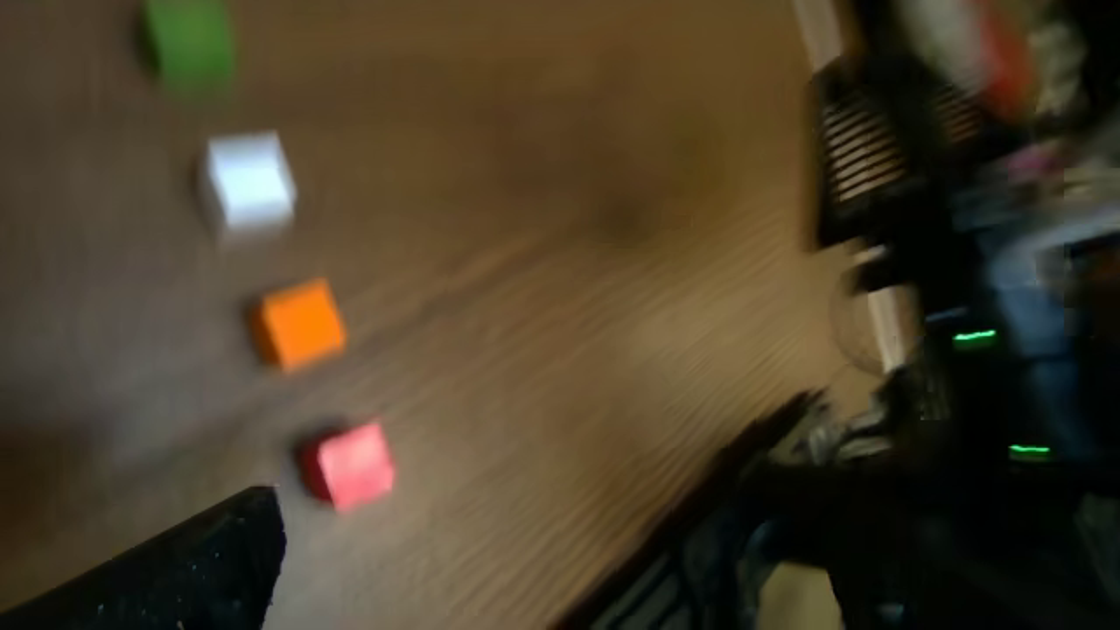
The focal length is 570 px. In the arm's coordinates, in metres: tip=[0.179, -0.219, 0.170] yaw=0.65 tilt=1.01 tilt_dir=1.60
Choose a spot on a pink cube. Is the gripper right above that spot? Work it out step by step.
Pink cube: at (352, 462)
Going straight down, the gripper lands at: (268, 492)
Offset right in the image ≈ 0.025 m
Offset up in the image ≈ 0.013 m
Image right, in the arm's axes = (cos(yaw), sin(yaw)) = (cos(0.65), sin(0.65)) = (0.796, 0.605)
Image up, in the arm's axes = (-sin(yaw), cos(yaw)) = (-0.605, 0.796)
Move = offset right · image right + offset up · image up = 0.025 · (0.796, 0.605) + 0.013 · (-0.605, 0.796) = (0.012, 0.025) m
Goal = tip + move = (0.179, -0.219) + (0.012, 0.025) = (0.191, -0.194) m
Distance to move = √(0.012² + 0.025²) = 0.028 m
Lined up (within 0.02 m)? 0.028 ≥ 0.02, so no
